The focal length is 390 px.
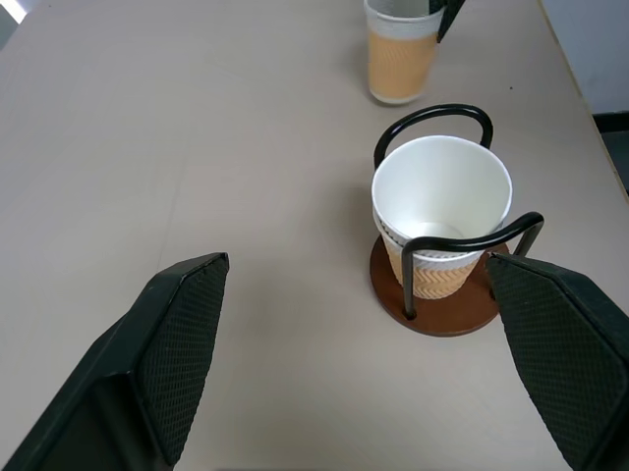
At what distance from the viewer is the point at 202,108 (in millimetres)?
440

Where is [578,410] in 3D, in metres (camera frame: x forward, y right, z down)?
(0.067, 0.047, 0.031)

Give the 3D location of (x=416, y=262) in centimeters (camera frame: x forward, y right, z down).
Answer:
(21.8, 5.7, 1.4)

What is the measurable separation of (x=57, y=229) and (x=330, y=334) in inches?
11.90

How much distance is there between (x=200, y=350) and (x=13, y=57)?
0.689m

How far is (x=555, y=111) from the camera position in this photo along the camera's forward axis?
1.167 feet

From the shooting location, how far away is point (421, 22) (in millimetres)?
304

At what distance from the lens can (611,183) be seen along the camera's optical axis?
31.1cm

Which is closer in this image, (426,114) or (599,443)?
(599,443)

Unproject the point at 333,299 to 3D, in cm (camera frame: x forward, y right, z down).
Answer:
(30.5, 1.5, 5.0)

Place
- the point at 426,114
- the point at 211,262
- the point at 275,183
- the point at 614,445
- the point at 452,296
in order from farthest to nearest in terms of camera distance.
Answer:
the point at 275,183 > the point at 452,296 > the point at 426,114 > the point at 211,262 > the point at 614,445

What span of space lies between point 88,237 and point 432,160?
1.085 ft

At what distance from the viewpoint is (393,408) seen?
0.262 metres

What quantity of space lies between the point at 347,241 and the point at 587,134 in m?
0.233

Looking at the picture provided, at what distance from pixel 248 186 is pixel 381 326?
0.606 ft

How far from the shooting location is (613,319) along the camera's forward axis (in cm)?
6.5

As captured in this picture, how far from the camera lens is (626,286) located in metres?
0.270

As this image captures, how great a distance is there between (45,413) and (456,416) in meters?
0.255

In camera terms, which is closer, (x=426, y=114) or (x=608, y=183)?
(x=426, y=114)

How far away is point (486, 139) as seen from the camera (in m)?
0.225

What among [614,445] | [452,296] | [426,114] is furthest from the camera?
[452,296]

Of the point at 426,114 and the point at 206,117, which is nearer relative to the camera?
the point at 426,114

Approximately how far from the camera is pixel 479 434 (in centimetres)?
24.4
